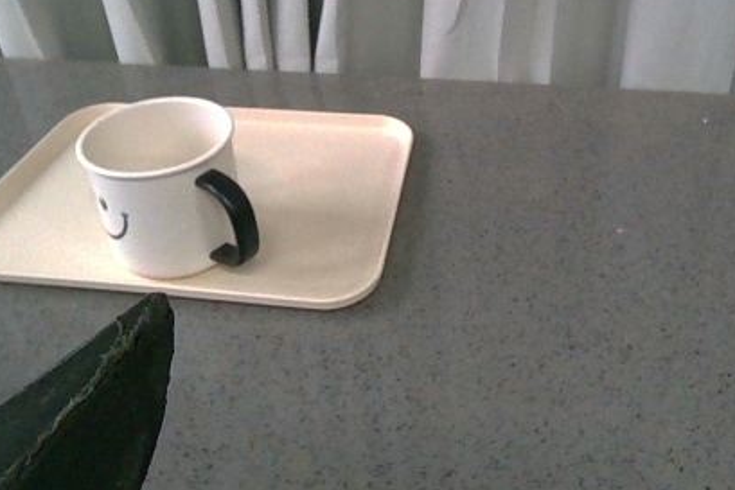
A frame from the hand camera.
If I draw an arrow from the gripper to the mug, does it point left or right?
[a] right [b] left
b

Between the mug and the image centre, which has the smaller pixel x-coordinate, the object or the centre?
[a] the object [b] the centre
a

